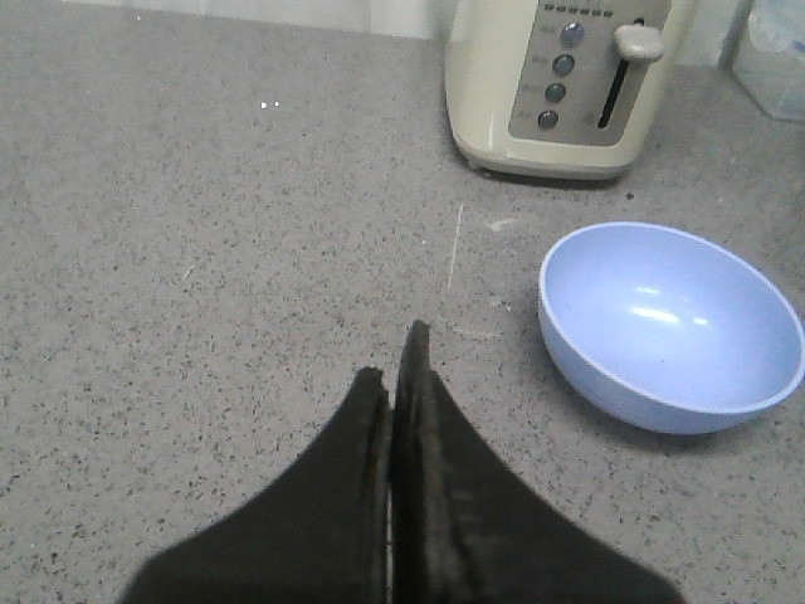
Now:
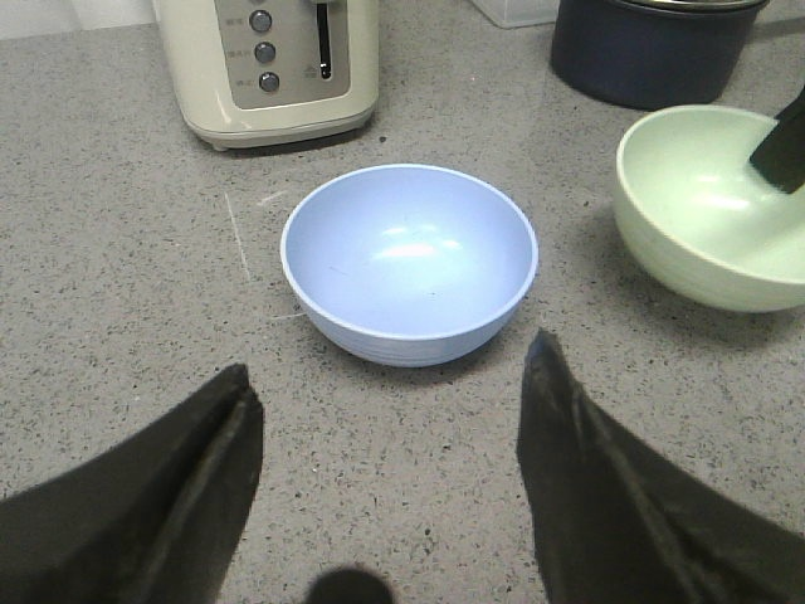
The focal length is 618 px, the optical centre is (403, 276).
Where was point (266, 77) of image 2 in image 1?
[546, 114]
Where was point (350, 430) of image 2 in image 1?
[559, 465]
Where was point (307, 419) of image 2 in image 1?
[519, 439]
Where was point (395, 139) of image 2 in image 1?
[642, 199]
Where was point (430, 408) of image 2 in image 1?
[643, 473]
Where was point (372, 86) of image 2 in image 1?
[637, 144]
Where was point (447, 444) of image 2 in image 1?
[655, 515]
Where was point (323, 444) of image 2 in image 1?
[532, 469]
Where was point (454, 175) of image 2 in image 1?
[721, 252]
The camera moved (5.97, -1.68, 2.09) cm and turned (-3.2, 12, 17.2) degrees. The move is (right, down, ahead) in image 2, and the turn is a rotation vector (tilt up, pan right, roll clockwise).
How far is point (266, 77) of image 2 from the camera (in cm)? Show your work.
Same point in image 1: (546, 114)
Lens distortion: small
Corrected for the turn = (546, 114) rotated by (3.2, -12, -17.2) degrees = (358, 64)
Shift in x = 358 - 266 = 92 px
Pixels from centre = 358 - 403 = -45 px
Depth = (focal length * move right - pixels from centre * move ahead) / shift = (618 * 5.97 - (-45) * 2.09) / 92 = (3689.46 - (-94.05)) / 92 = 3783.51 / 92 = 41.1 cm
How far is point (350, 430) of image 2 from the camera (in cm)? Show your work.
Same point in image 1: (559, 465)
Lens distortion: small
Corrected for the turn = (559, 465) rotated by (3.2, -12, -17.2) degrees = (468, 389)
Shift in x = 468 - 350 = 118 px
Pixels from centre = 468 - 403 = 65 px
Depth = (focal length * move right - pixels from centre * move ahead) / shift = (618 * 5.97 - 65 * 2.09) / 118 = (3689.46 - 135.85) / 118 = 3553.61 / 118 = 30.1 cm
